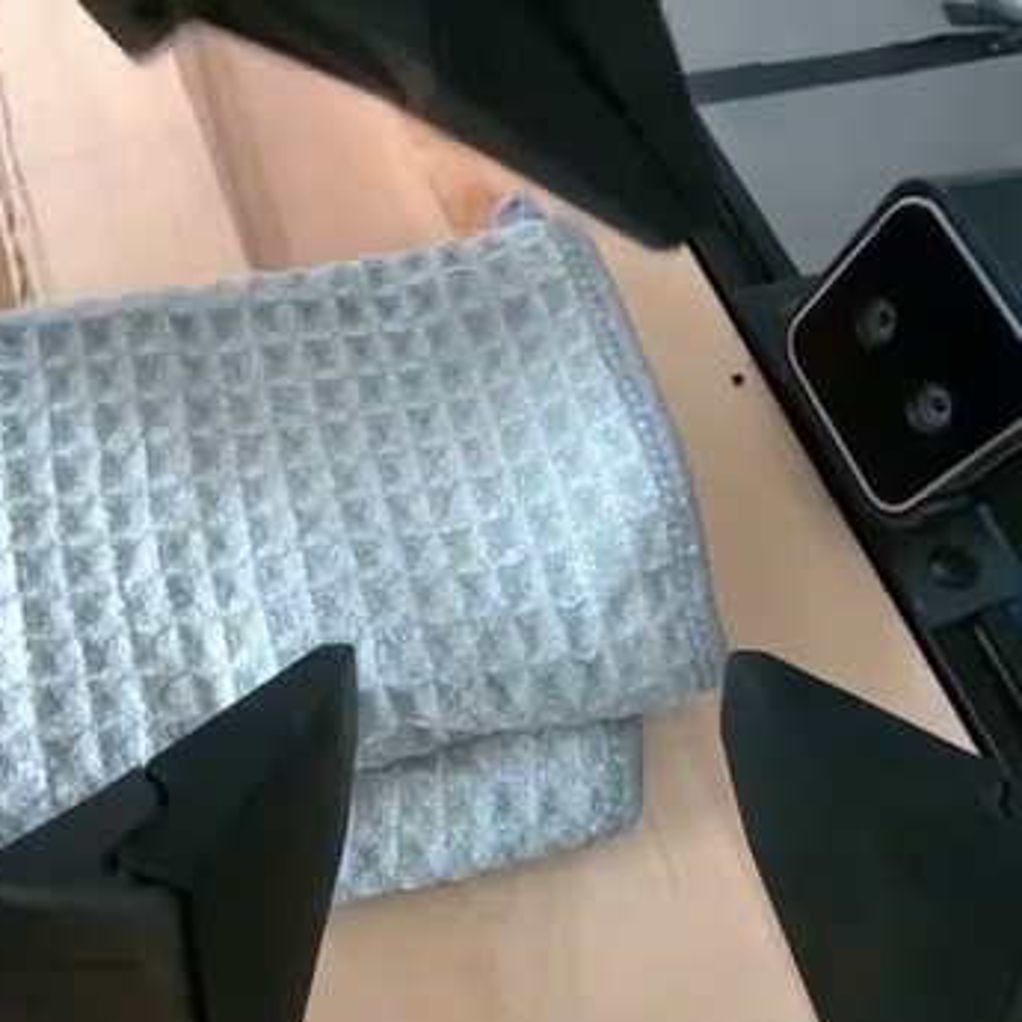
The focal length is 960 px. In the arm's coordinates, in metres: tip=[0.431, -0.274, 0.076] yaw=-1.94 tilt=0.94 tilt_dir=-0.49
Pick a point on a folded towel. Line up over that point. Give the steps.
Folded towel: pixel (99, 508)
Spot straight below the gripper: (474, 837)
Offset right in the image ~ -0.064 m
Offset up in the image ~ 0.047 m
Image right, in the arm's axes = (cos(yaw), sin(yaw)) = (cos(-1.94), sin(-1.94)) = (-0.361, -0.933)
Image up, in the arm's axes = (-sin(yaw), cos(yaw)) = (0.933, -0.361)
Move = offset right * image right + offset up * image up = -0.064 * (-0.361, -0.933) + 0.047 * (0.933, -0.361) = (0.067, 0.043) m
New position = tip + move = (0.431, -0.274) + (0.067, 0.043) = (0.498, -0.231) m
Length of the move = sqrt(0.067**2 + 0.043**2) = 0.080 m
Lined up to begin with (within 0.02 m)? 0.080 >= 0.02, so no
